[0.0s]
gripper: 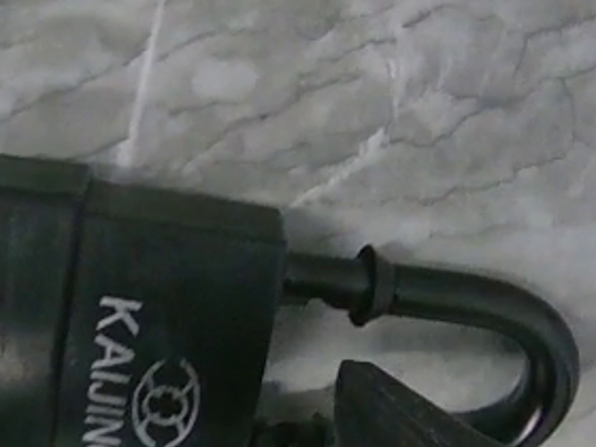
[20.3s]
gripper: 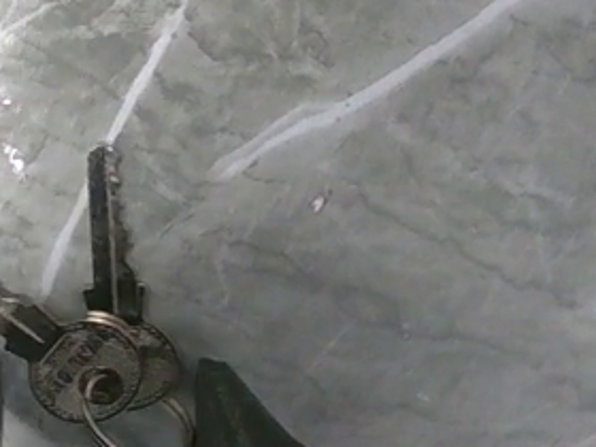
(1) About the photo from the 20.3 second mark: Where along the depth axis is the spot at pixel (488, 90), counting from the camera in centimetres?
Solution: 13.9
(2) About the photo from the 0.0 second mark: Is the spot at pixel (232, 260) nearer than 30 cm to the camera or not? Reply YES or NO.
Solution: YES
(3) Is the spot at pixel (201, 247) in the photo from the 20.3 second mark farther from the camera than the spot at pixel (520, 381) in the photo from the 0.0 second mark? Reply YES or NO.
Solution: NO
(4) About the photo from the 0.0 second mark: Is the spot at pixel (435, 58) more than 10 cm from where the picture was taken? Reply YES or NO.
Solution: YES
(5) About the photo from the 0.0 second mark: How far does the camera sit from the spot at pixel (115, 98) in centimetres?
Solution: 14.7
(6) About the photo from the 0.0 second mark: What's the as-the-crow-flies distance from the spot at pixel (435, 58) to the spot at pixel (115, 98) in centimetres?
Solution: 5.0
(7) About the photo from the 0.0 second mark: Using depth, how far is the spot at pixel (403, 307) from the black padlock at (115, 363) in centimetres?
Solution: 4.9
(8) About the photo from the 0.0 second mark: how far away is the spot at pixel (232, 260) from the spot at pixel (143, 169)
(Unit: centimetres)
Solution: 2.8
